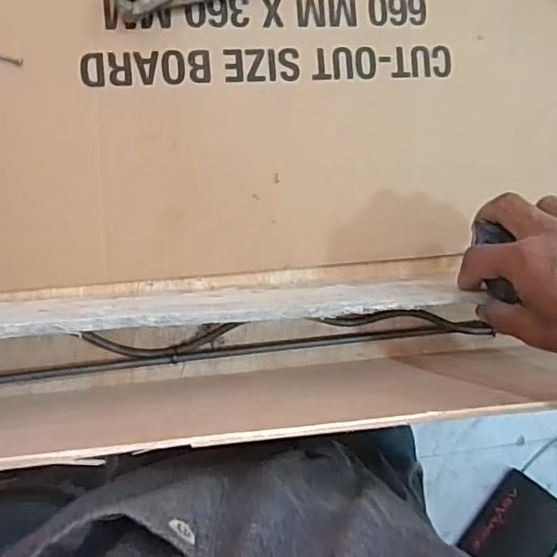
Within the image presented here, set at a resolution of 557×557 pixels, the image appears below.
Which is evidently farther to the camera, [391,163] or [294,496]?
[391,163]

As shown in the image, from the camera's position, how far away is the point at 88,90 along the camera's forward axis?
16.45 inches

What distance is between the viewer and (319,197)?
1.509ft

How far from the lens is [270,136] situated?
44.7 centimetres

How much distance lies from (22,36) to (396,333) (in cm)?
37.4

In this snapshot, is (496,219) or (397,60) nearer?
(496,219)

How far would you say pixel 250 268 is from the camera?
457 mm

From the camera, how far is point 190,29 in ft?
1.390

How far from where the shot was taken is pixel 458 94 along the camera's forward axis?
0.476 meters

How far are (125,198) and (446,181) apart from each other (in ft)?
0.857

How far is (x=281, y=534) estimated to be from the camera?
337 mm

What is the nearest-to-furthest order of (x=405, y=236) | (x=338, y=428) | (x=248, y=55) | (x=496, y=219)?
(x=338, y=428) < (x=496, y=219) < (x=248, y=55) < (x=405, y=236)

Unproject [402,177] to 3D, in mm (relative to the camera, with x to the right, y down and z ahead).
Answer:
(102, -87, 474)

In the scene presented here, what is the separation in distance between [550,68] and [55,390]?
481 mm

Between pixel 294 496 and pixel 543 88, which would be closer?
pixel 294 496

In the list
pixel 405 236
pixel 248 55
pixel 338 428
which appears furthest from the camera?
pixel 405 236

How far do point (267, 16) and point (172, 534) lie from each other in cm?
36.1

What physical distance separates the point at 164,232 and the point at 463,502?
135.2 cm

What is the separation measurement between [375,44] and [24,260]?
0.322 metres

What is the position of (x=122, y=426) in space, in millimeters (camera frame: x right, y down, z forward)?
(-96, 86, 362)

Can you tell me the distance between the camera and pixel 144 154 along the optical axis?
1.406 ft

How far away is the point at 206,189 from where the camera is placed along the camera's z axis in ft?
1.441

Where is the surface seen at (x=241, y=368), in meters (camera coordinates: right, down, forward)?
(-0.030, 0.067, 0.466)
